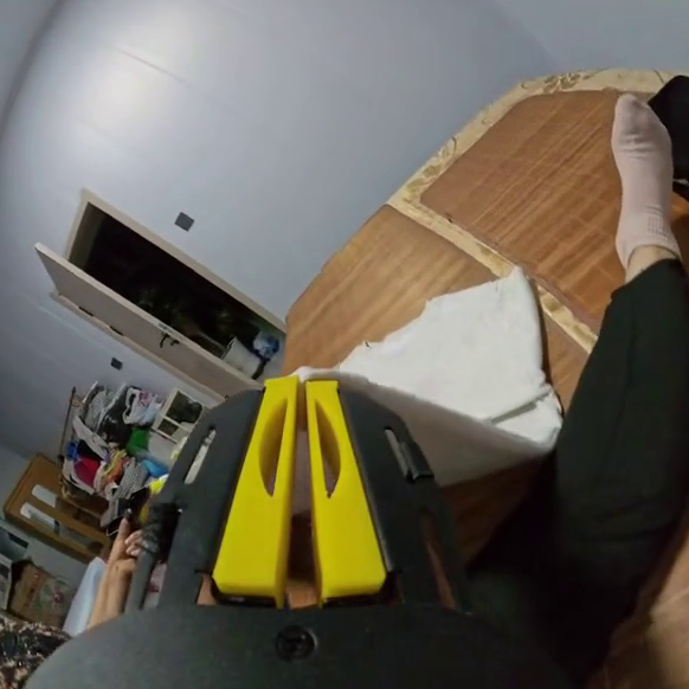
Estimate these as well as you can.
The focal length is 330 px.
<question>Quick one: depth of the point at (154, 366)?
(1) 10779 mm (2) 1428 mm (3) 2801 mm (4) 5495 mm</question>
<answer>(3) 2801 mm</answer>
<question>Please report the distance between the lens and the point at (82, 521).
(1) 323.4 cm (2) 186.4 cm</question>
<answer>(1) 323.4 cm</answer>
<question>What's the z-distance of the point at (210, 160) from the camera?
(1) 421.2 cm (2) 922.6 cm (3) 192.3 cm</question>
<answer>(3) 192.3 cm</answer>
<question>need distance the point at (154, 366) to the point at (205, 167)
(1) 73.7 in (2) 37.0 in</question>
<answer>(1) 73.7 in</answer>
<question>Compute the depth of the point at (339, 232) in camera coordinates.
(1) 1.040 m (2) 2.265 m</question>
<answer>(2) 2.265 m</answer>
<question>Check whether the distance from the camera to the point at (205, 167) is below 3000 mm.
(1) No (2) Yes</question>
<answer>(2) Yes</answer>
